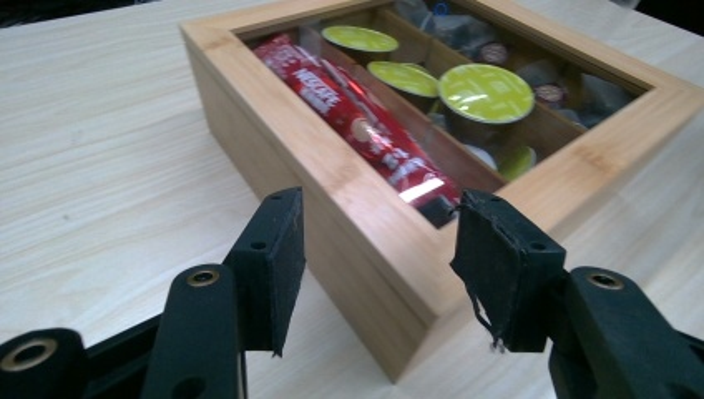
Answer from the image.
> Report the point-to-point distance between point [83, 177] and the box located at [366, 200]. (Unit: meters)
0.223
> Report the point-to-point distance between point [435, 102] and point [464, 165]. (Unit: meters)
0.054
> Report the point-to-point distance between point [30, 286] and point [371, 231]. (Unit: meters)
0.200
> Report the point-to-point distance between point [578, 225] and point [691, 210]. (Unit: meters)
0.115
> How far does the box located at [366, 200] lie from the point of view of this shot? (Unit: meters)
0.141
> What's the distance to point [691, 210] from the camera position? (Unit: meters)
0.268
